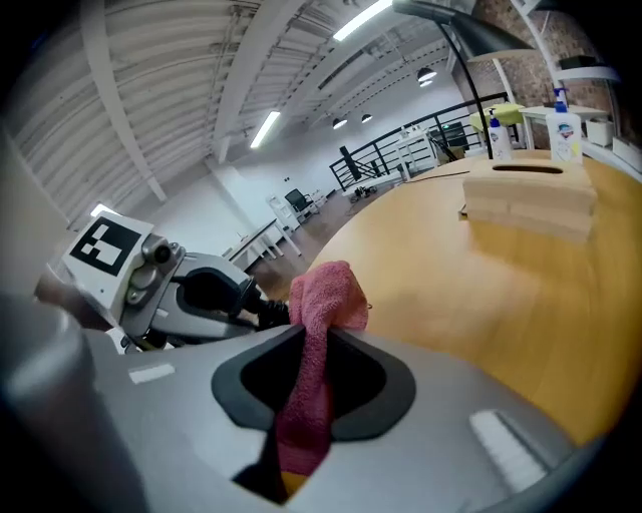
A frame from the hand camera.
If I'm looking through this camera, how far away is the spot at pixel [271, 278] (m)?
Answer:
roughly 2.58m
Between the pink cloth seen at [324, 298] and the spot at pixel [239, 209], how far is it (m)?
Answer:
roughly 4.08m
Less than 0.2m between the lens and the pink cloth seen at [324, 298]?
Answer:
yes
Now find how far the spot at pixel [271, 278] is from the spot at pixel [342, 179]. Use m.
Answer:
roughly 3.38m
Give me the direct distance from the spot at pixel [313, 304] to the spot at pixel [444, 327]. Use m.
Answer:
roughly 0.17m
